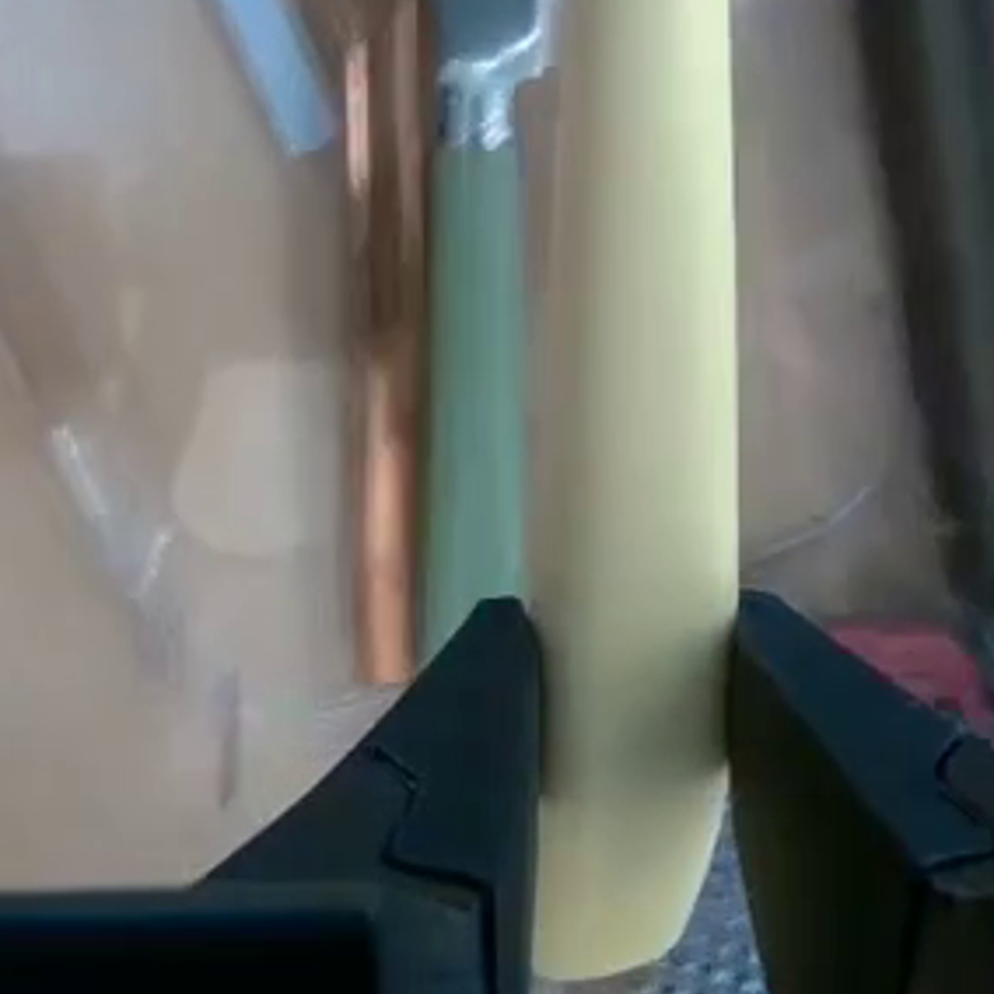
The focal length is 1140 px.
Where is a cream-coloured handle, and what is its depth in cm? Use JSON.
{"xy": [638, 386], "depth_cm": 9.1}
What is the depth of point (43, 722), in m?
0.197
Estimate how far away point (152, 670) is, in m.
0.200
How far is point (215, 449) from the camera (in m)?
0.190
